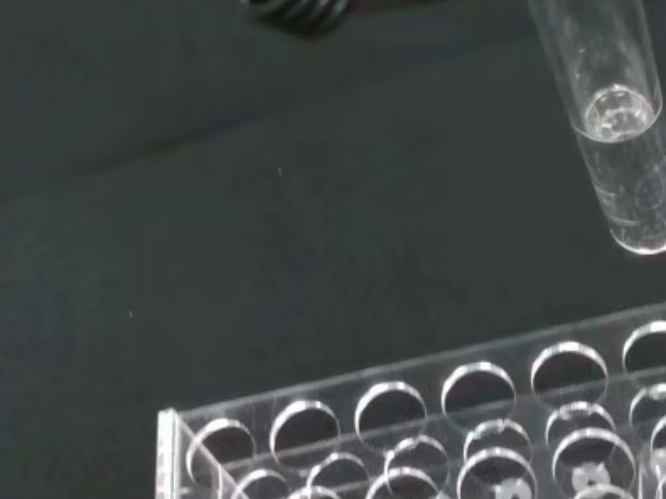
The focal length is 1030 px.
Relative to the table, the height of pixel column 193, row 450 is 6.1 cm.
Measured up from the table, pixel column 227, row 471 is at 4.0 cm.
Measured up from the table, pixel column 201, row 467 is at 5.7 cm.
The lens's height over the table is 31.7 cm.
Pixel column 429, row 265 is 0.0 cm above the table.
